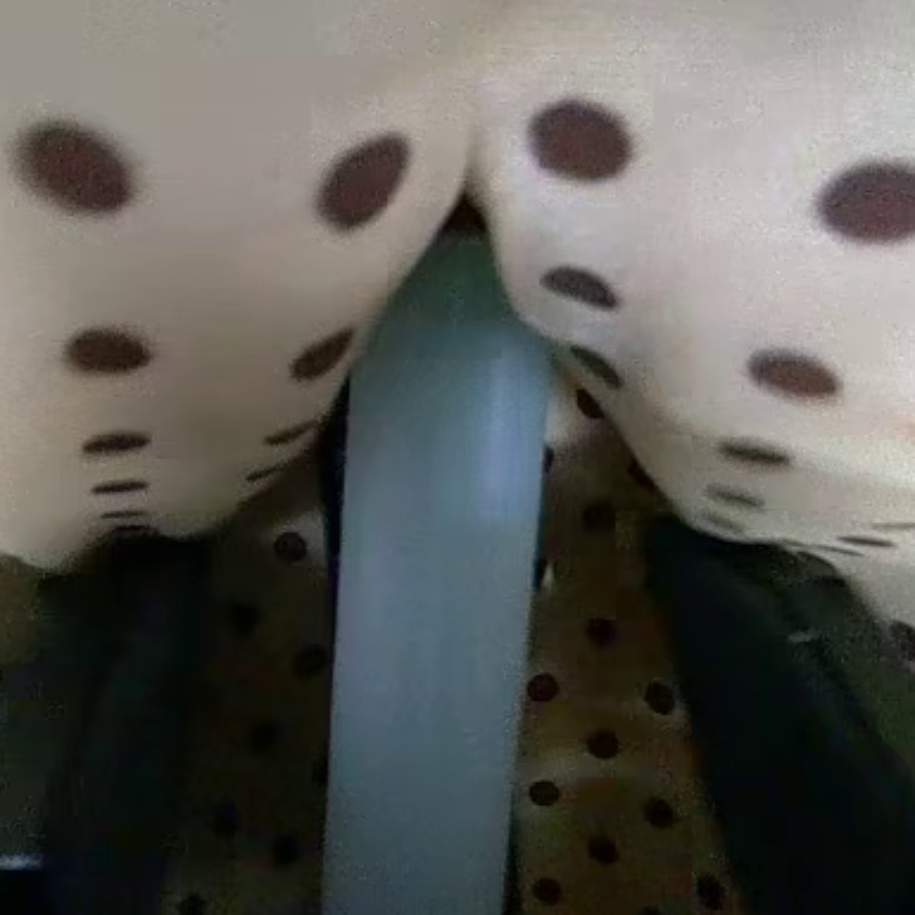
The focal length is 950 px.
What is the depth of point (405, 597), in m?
0.086
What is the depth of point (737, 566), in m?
0.083
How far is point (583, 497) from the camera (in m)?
0.106
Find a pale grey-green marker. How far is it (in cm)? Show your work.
Position in the image: (431, 688)
Endpoints: (337, 633), (526, 651)
Apparent span = sqrt((526 - 337)**2 + (651 - 633)**2) = 190 px
True span ~ 1.8 cm
Distance = focal length * true span / apparent span = 950 * 1.8 / 190 = 9.0 cm
